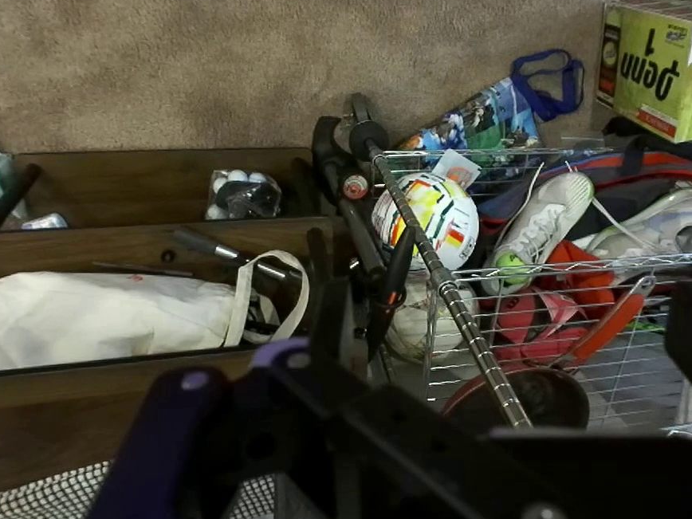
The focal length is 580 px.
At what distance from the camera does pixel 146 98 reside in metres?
1.331

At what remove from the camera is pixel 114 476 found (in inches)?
3.52

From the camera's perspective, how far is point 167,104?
4.416 feet

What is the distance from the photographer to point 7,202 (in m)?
1.186

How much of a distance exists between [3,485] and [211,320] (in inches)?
13.50

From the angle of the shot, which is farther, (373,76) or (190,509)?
(373,76)

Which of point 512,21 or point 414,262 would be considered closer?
point 414,262

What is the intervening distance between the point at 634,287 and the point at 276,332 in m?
0.615

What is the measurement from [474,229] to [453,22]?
514 millimetres

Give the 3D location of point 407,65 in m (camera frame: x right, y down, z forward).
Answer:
(0.147, -0.458, 1.366)

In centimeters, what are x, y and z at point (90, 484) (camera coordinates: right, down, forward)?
(-32.9, 29.2, 80.2)

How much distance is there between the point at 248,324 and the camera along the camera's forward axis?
1.060m

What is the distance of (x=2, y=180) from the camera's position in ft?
4.373

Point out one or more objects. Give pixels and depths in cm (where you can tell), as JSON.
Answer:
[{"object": "cream tote bag", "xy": [106, 317], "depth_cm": 96.7}, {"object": "wire rack", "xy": [442, 281]}, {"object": "patterned ball", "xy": [440, 218], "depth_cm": 110.9}]

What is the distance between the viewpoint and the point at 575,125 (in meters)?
1.499

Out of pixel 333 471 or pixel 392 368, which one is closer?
pixel 333 471

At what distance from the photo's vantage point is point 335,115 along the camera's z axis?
141.2cm

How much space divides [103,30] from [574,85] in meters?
1.094
